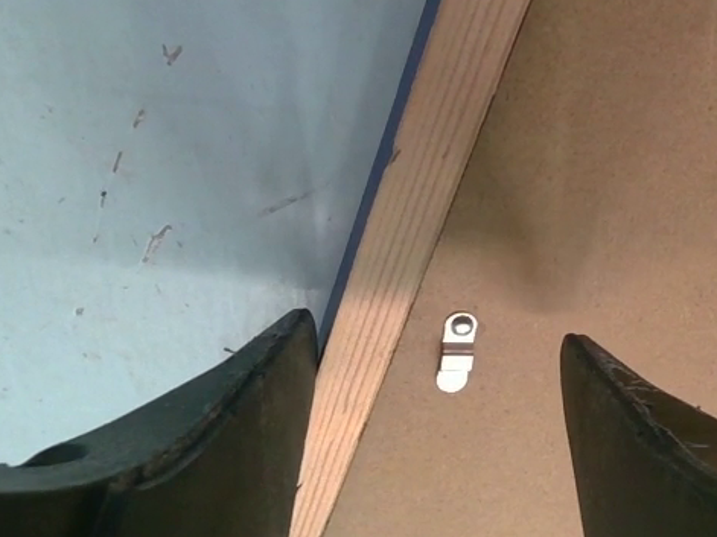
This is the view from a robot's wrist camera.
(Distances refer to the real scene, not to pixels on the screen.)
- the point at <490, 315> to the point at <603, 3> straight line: 8 cm
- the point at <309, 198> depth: 15 cm
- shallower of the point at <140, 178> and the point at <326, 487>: the point at <140, 178>
